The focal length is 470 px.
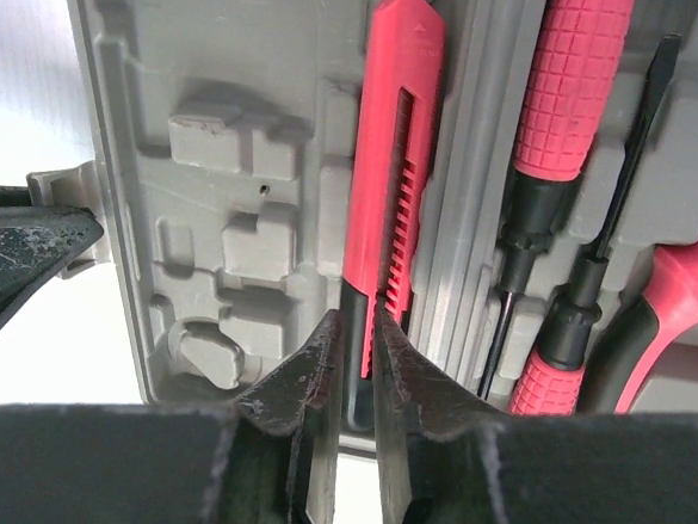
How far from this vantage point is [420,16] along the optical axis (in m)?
0.129

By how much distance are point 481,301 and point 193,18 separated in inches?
5.24

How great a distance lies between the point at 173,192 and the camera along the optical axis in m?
0.177

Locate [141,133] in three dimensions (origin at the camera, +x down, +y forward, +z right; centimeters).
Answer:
(-4.7, 17.1, -7.5)

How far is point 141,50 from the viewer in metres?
0.160

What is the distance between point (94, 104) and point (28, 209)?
0.130 feet

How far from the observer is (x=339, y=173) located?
15.6cm

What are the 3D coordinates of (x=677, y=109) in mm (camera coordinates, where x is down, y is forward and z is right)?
(-42, 125, 91)

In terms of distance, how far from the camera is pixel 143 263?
189mm

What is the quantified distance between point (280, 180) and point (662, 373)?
152 mm

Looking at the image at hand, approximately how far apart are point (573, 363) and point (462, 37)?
11.5 cm

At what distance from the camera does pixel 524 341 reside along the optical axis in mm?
167

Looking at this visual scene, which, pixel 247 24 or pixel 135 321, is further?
pixel 135 321

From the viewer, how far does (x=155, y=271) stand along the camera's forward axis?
194 mm

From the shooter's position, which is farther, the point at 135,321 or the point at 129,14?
the point at 135,321

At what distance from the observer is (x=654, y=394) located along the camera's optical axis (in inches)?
6.48

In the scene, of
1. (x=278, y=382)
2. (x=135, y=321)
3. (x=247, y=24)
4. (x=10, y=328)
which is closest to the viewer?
(x=278, y=382)
